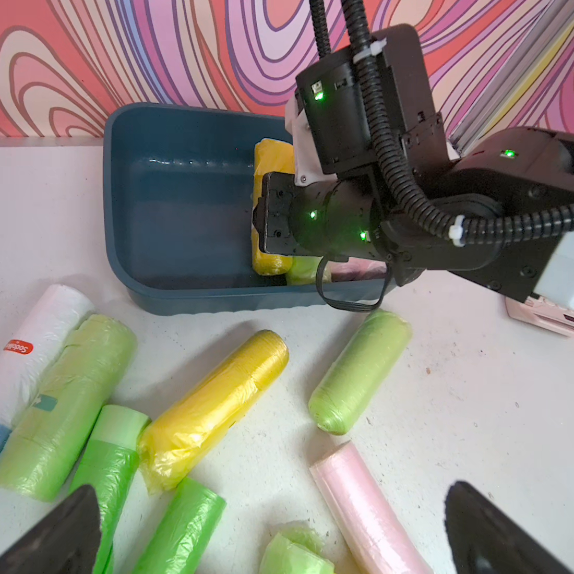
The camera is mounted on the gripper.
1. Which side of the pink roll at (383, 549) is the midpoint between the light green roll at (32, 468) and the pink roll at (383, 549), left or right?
left
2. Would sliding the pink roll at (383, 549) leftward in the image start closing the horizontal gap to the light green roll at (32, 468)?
yes
